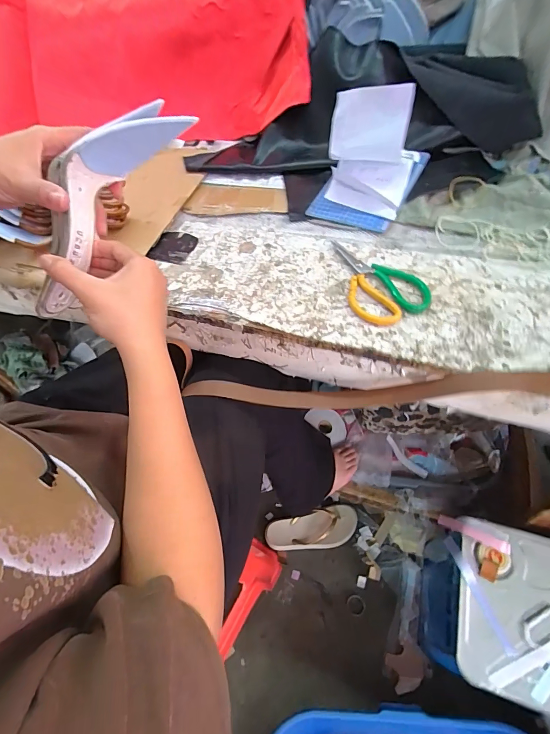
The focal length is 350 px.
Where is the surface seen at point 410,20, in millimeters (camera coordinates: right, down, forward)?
(256, -654, 660)

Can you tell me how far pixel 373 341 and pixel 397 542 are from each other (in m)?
0.745

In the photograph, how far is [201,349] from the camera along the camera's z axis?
0.579m

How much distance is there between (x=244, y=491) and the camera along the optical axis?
47.5 cm

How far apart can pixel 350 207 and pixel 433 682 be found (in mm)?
1055

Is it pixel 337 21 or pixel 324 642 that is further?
pixel 324 642

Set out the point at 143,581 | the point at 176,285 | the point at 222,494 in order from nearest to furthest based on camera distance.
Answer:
1. the point at 143,581
2. the point at 222,494
3. the point at 176,285

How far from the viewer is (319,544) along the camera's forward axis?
937 mm

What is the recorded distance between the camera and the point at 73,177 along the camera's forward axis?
319 mm

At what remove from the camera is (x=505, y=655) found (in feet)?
1.890

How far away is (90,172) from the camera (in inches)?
13.13

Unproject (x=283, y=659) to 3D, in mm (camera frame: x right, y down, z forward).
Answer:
(20, 696, 833)

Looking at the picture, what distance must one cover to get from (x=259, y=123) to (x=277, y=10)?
18.8 cm

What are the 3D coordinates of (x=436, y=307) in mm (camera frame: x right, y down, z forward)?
(217, -80, 471)

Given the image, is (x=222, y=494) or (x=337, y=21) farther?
(x=337, y=21)

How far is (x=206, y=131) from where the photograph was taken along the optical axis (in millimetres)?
811

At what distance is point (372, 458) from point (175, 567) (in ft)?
2.402

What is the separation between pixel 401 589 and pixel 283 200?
94.5 cm

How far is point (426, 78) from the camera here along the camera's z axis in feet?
1.987

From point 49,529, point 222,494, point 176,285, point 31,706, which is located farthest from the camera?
point 176,285

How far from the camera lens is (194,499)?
29.5cm

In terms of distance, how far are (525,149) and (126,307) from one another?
2.394 ft

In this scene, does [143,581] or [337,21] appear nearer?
[143,581]
